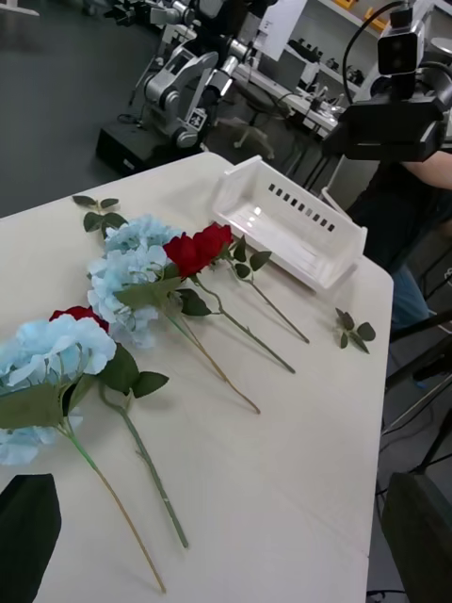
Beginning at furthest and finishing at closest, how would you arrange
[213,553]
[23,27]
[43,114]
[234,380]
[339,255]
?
1. [23,27]
2. [43,114]
3. [339,255]
4. [234,380]
5. [213,553]

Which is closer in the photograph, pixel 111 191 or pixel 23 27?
pixel 111 191

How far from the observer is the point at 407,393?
6.748ft

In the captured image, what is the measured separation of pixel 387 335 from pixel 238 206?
50.3cm

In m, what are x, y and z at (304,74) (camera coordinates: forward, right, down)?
(3.287, 0.724, -2.040)

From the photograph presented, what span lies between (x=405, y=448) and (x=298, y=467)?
1566mm

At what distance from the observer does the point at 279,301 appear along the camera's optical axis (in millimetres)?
789

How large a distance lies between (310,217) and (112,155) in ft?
5.541

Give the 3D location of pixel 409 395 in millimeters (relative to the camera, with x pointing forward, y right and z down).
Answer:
(2047, 1032, 523)

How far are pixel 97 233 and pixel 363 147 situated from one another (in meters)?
0.470

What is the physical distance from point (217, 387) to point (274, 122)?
4.000 m

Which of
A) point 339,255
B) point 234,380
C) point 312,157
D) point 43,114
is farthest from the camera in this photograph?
point 312,157

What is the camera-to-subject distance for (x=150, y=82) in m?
2.023

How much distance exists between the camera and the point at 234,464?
0.483 meters

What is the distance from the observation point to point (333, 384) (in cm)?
68.1

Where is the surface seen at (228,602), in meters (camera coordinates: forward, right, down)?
(0.373, 0.004, 0.308)

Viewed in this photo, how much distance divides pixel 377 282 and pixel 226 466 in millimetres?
804

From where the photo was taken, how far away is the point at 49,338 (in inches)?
13.47

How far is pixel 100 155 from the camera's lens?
7.628 ft

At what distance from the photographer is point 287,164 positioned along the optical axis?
3.871 m

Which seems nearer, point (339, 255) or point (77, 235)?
point (77, 235)

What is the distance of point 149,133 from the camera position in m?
2.488

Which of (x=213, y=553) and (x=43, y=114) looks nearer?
(x=213, y=553)
